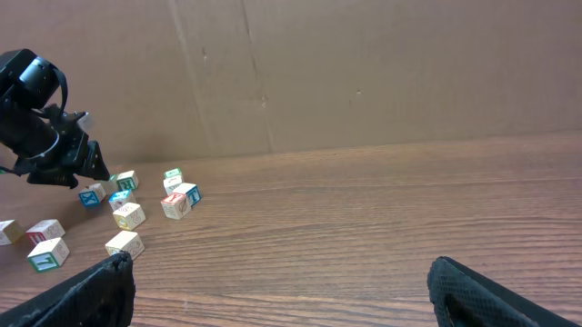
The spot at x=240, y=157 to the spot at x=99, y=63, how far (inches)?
14.7 in.

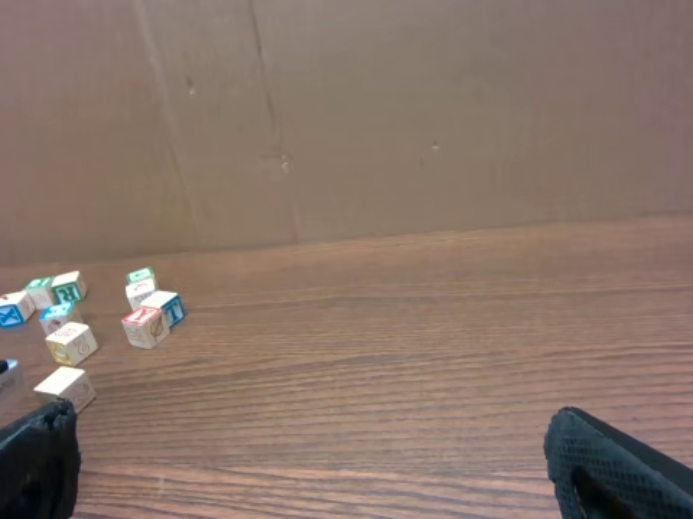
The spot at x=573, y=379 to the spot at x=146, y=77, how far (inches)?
22.6 in.

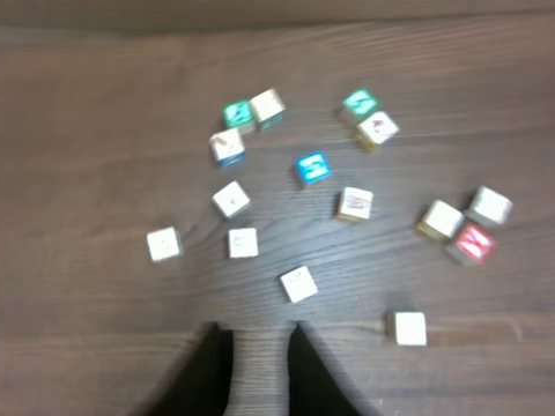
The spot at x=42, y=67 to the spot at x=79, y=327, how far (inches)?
13.2 in.

